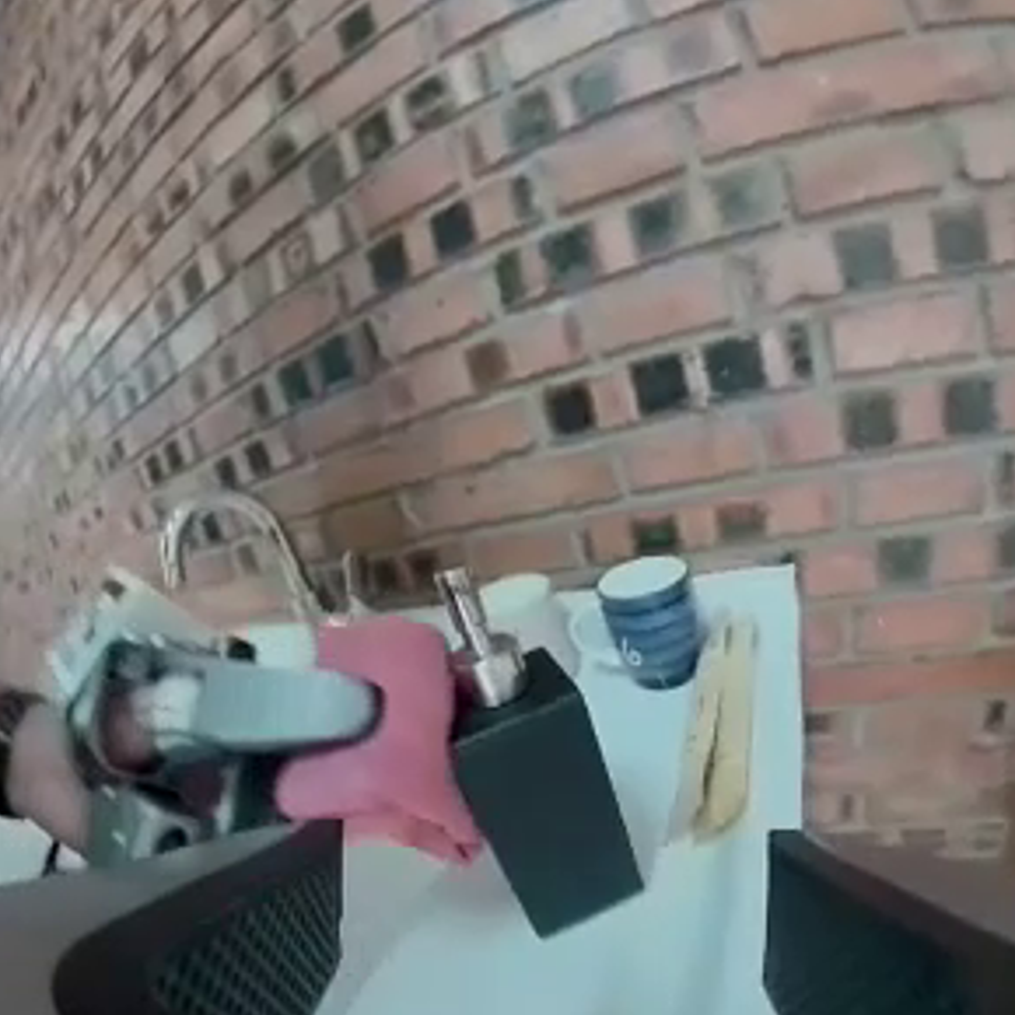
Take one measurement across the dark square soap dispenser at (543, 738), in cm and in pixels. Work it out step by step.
Actual size: about 5.9 cm
Endpoints: (456, 768), (593, 722)
Size in the image = sqrt((593 - 456)^2 + (768 - 722)^2) = 145 px
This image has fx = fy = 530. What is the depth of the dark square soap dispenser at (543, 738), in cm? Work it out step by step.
Depth = focal length * actual size / size in the image = 530 * 5.9 / 145 = 21.6 cm
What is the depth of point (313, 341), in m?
0.518
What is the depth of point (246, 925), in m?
0.056
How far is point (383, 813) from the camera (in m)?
0.198
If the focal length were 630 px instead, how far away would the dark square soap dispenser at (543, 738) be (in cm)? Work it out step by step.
Depth = focal length * actual size / size in the image = 630 * 5.9 / 145 = 25.6 cm
